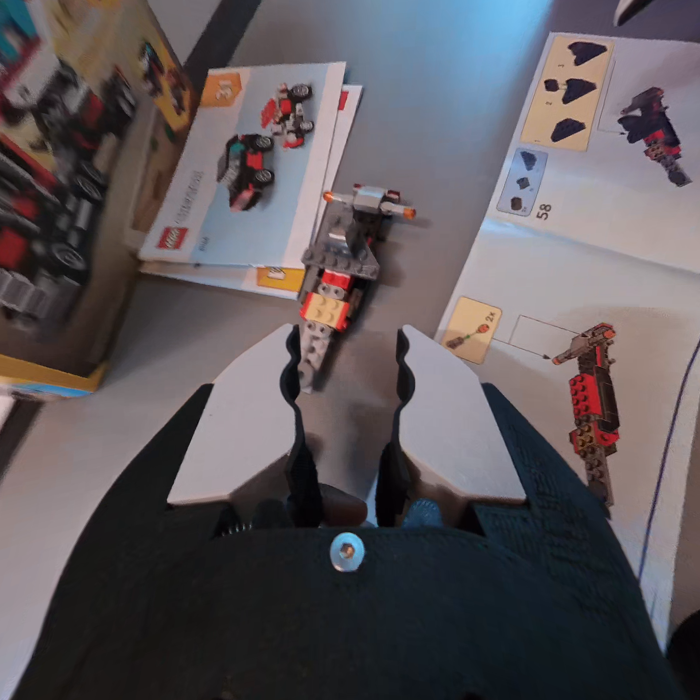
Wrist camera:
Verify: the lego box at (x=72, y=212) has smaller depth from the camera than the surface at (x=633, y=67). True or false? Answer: true
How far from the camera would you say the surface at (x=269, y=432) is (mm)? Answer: 76 mm
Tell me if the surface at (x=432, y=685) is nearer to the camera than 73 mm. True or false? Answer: true
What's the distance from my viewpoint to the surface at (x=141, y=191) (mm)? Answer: 213 mm
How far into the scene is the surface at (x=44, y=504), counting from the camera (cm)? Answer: 18 cm
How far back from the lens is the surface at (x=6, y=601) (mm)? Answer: 164 mm
